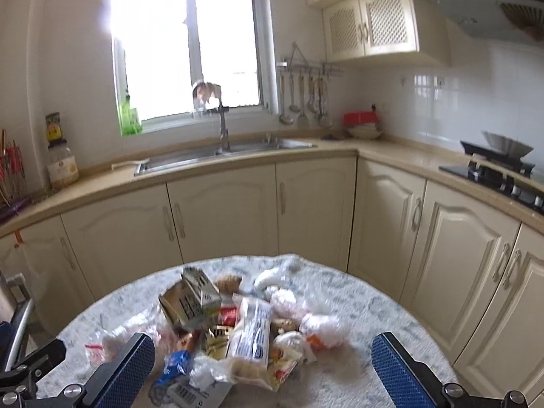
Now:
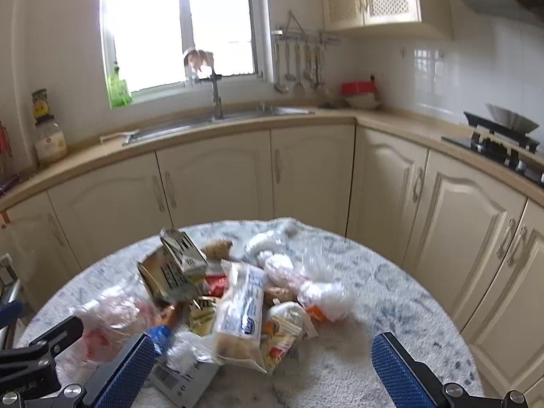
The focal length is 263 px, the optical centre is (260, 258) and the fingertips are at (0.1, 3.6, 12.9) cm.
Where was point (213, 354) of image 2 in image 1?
[228, 375]
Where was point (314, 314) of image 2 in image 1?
[313, 342]
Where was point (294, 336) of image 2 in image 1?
[296, 360]
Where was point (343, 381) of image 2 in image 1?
[338, 398]
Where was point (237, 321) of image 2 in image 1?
[249, 347]
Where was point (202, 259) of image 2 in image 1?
[217, 293]
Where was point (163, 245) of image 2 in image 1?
[183, 280]
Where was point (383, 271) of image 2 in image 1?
[376, 303]
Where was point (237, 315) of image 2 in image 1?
[248, 342]
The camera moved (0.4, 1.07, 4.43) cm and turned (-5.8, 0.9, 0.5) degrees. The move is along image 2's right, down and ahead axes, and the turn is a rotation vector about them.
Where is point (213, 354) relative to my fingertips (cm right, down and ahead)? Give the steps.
Match in image 1: (228, 375)
Lens distortion: small
With the camera's turn undone = (228, 375) rotated by (5.8, -0.9, -0.5) degrees = (226, 345)
Parallax in x = 226 − 213 = 13 px
Pixels from centre = 226 − 260 = -34 px
Depth = (focal length × move right − pixels from centre × move ahead) ÷ parallax = (263 × 0.4 − (-34) × 4.43) ÷ 13 = (105.2 − (-150.62)) ÷ 13 = 255.82 ÷ 13 = 19.7 cm
Right of the camera ≈ -3.8 cm
Down from the camera ≈ 7.6 cm
Offset = (right, down, depth) − fingertips = (-3.8, 7.6, 19.7) − (0.1, 3.6, 12.9) = (-3.9, 4.0, 6.8) cm
Is that point where the fingertips would close? no
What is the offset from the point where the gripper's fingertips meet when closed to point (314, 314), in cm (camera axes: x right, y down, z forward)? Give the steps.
Match in image 1: (313, 342)
Lens distortion: small
With the camera's turn undone = (313, 342) rotated by (5.8, -0.9, -0.5) degrees = (308, 313)
Parallax in x = 308 − 314 = -6 px, too small to triangulate
Estimated depth ≈ 24.5 cm
Right of the camera ≈ 5.2 cm
Down from the camera ≈ 5.4 cm
Offset = (right, down, depth) − fingertips = (5.2, 5.4, 24.5) − (0.1, 3.6, 12.9) = (5.1, 1.8, 11.6) cm
Is that point where the fingertips would close? no
